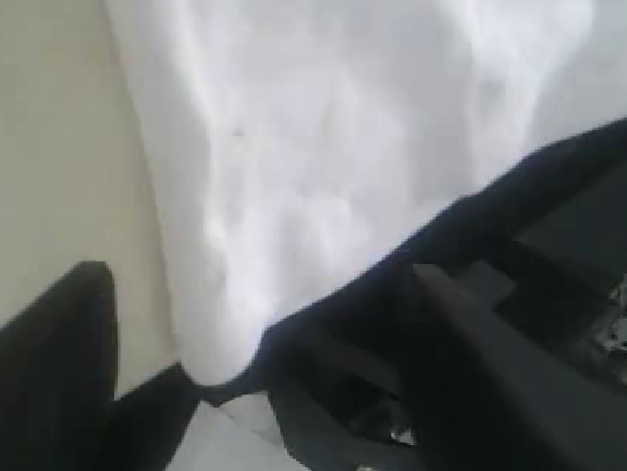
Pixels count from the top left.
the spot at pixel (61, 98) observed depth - 13.4 cm
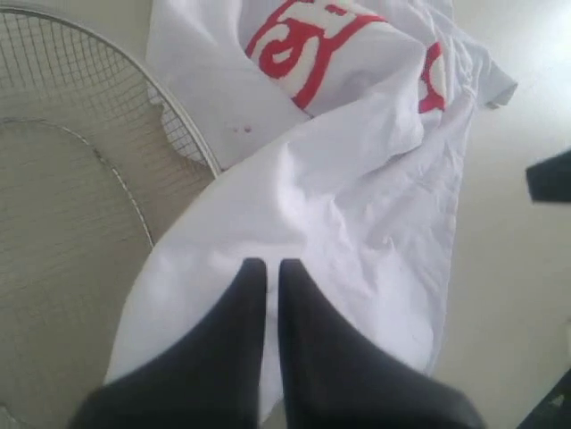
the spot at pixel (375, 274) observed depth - 39.4 cm
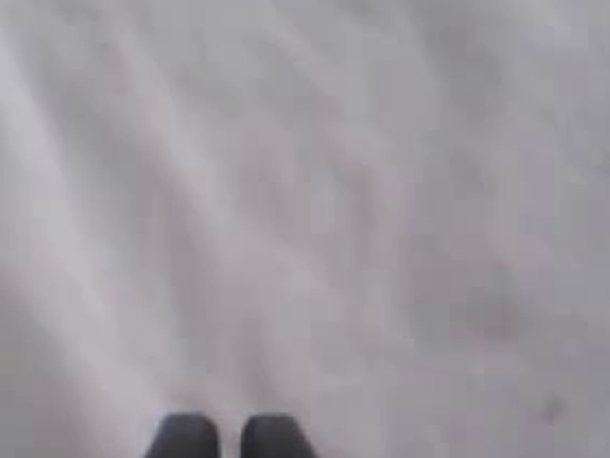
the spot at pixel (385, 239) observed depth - 22.2 cm
